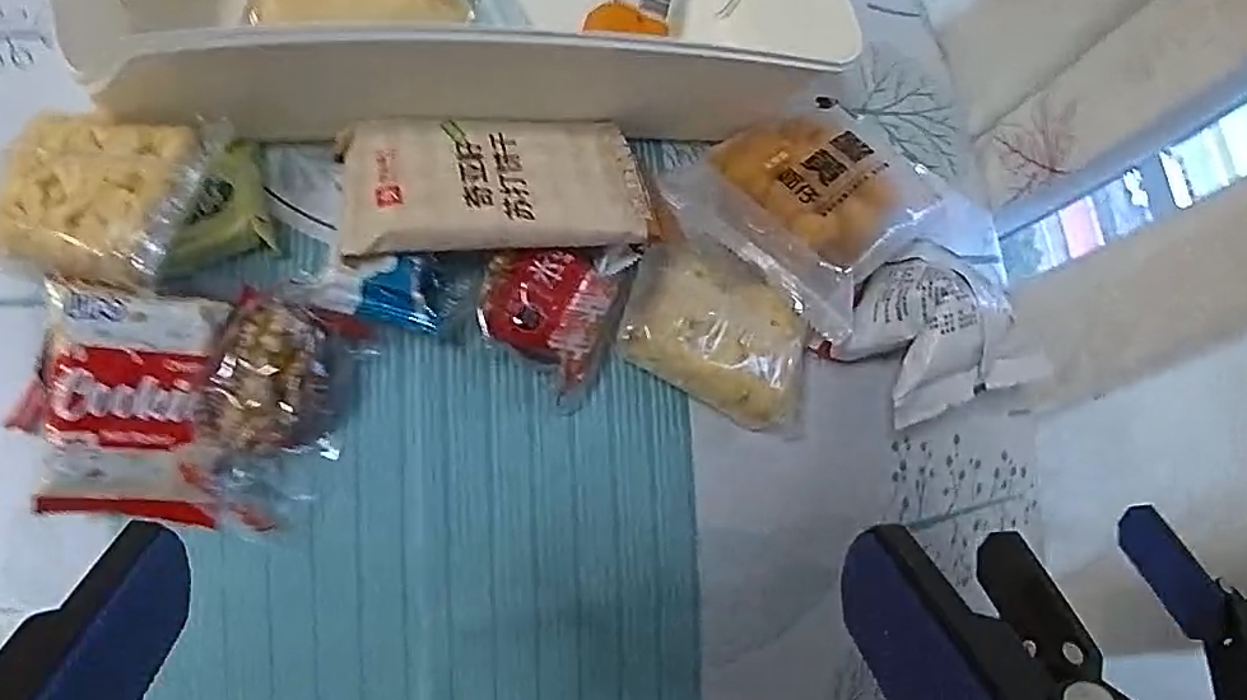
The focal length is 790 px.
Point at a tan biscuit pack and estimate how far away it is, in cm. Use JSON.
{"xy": [488, 192], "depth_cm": 31.1}
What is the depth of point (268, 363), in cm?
27.5
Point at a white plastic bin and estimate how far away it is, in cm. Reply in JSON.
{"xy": [463, 59], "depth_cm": 28.2}
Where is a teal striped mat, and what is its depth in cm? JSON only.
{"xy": [437, 593], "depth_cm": 29.9}
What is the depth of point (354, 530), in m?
0.30
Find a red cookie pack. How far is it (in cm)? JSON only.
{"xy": [125, 415], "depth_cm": 25.9}
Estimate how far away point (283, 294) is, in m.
0.30
